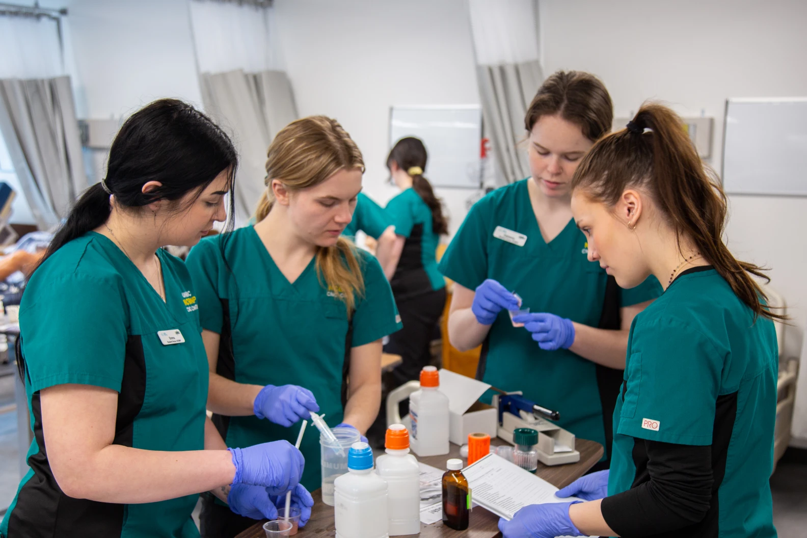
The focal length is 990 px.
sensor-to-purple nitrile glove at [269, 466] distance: 5.5 ft
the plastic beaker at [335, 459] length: 0.5 ft
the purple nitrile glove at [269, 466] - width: 0.3 ft
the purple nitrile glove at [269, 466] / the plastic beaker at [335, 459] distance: 0.7 ft
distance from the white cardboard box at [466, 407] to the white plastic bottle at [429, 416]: 0.3 ft
